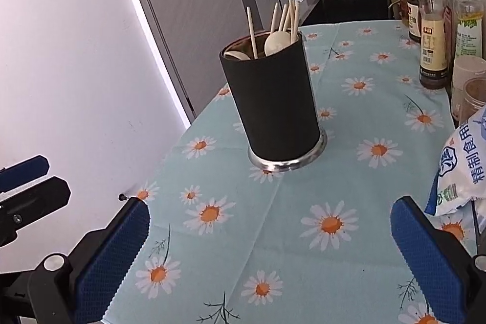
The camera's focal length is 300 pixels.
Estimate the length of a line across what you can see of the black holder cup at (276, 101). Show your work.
True span ≈ 9.8 cm
Edges: (238, 110), (312, 93)
Span in pixels = sqrt((312 - 238)^2 + (110 - 93)^2) = 76 px
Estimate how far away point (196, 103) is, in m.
2.006
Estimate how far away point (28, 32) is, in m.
1.054
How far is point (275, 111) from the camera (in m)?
0.369
